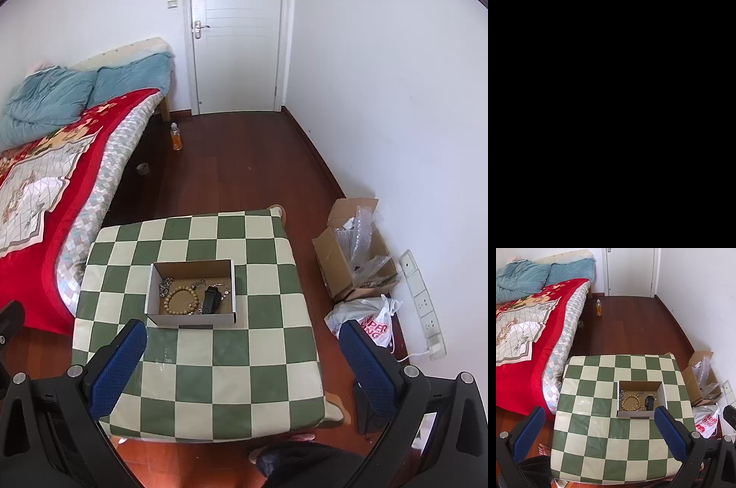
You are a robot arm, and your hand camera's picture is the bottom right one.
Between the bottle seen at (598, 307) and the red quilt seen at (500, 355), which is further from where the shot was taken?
My answer is the bottle.
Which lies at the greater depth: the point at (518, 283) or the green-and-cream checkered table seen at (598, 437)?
The point at (518, 283), it's more distant.
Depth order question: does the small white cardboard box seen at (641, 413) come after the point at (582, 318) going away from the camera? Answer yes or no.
no
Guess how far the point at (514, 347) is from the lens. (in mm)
Estimated at 609 mm.
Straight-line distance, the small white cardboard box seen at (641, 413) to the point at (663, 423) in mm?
367 mm
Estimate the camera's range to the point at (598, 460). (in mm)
The point at (598, 460) sits about 366 mm away.
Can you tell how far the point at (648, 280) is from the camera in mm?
Approximately 1893 mm.
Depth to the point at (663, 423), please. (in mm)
Roughly 97 mm from the viewpoint.
